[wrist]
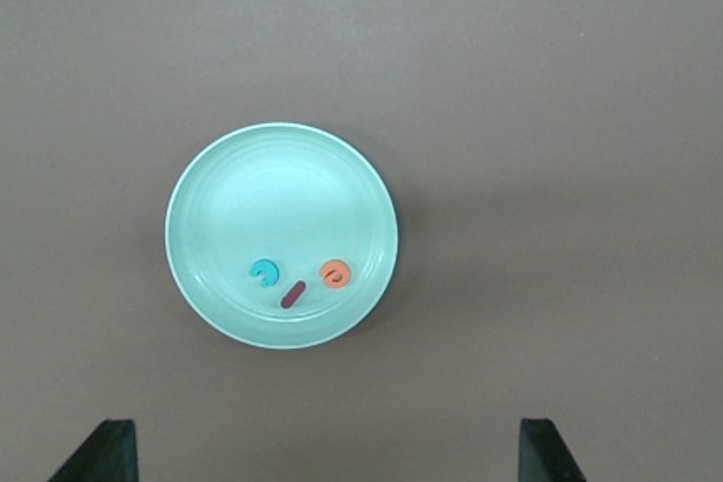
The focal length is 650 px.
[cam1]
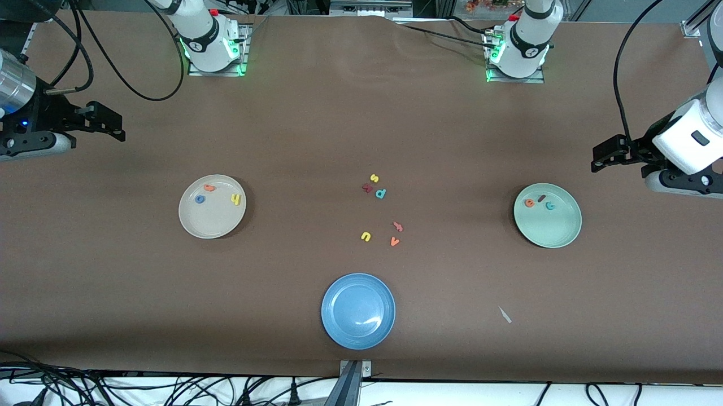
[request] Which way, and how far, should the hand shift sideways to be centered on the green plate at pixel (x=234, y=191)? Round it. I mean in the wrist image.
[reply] 11 cm to the left or so.
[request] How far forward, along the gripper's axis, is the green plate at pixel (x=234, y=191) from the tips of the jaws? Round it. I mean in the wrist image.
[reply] Something like 40 cm.
